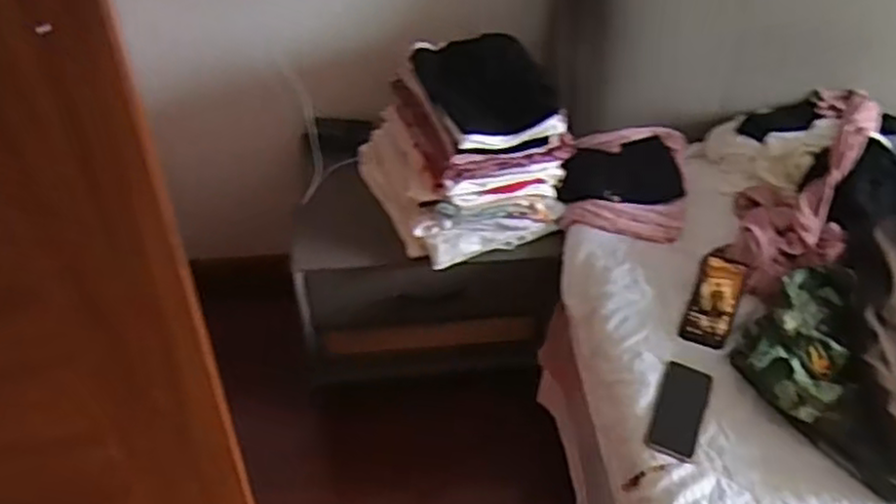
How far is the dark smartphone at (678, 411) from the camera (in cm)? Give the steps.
Edge pixels: (690, 366), (665, 455)
Real size parallel to the image plane ~ 13.8 cm
Apparent size = sqrt((690 - 665)**2 + (455 - 366)**2) = 92 px
Focal length ~ 730 px
Depth = focal length * real size / apparent size = 730 * 13.8 / 92 = 109.5 cm
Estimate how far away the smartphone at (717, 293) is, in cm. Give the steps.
Edge pixels: (725, 247), (692, 343)
Real size parallel to the image plane ~ 17.1 cm
Apparent size = sqrt((725 - 692)**2 + (343 - 247)**2) = 102 px
Depth = focal length * real size / apparent size = 730 * 17.1 / 102 = 122.4 cm
